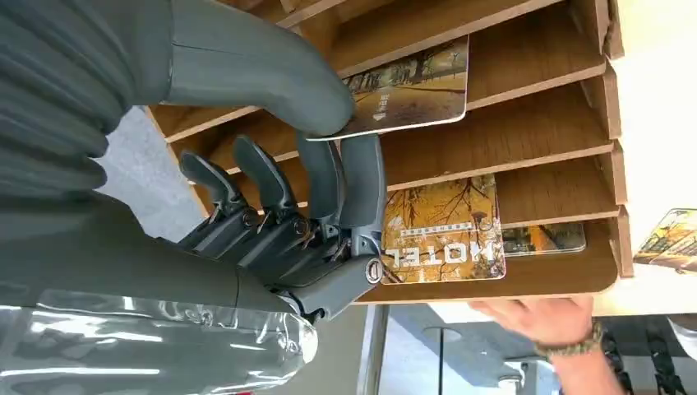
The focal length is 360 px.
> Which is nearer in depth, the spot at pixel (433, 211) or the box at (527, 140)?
The box at (527, 140)
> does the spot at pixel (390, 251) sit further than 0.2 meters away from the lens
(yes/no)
No
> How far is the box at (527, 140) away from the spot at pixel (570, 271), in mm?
Approximately 60 millimeters
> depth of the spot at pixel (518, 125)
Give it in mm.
Approximately 146 millimeters
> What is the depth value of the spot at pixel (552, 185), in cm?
Approximately 14.9 centimeters
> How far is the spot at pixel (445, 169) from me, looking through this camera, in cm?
Approximately 14.7 centimeters
